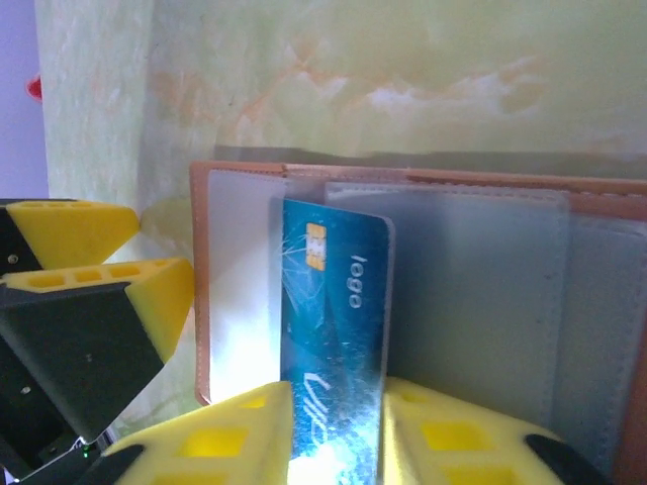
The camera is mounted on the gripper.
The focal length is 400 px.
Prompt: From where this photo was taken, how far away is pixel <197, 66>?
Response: 6.6 inches

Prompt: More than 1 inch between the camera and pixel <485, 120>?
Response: Yep

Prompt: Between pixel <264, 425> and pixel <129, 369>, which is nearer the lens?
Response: Pixel <264, 425>

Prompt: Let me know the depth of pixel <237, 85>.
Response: 5.7 inches

